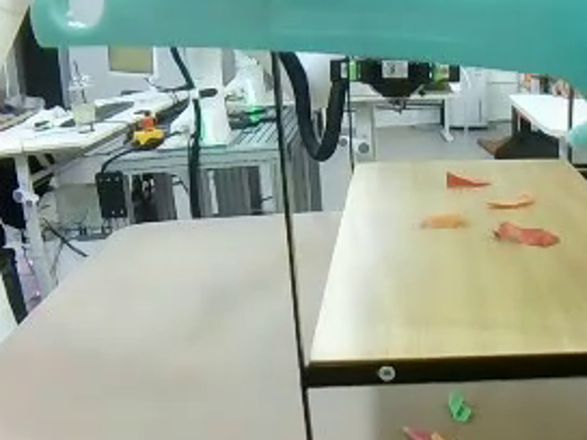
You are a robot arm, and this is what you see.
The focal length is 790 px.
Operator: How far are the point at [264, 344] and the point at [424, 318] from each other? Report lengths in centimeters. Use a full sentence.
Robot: The distance of the point at [264, 344] from the point at [424, 318] is about 43.7 cm.
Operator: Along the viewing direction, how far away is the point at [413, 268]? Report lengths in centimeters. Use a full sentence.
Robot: From the viewpoint of this photo, the point at [413, 268] is 41.3 cm away.
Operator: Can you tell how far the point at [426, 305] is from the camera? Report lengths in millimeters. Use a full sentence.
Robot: The point at [426, 305] sits 362 mm from the camera.
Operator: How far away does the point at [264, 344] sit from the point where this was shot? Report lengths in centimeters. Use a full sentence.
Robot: From the viewpoint of this photo, the point at [264, 344] is 76.9 cm away.
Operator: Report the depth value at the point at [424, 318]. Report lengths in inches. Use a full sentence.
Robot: The point at [424, 318] is at a depth of 13.7 in.
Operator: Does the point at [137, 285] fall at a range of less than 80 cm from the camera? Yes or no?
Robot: no
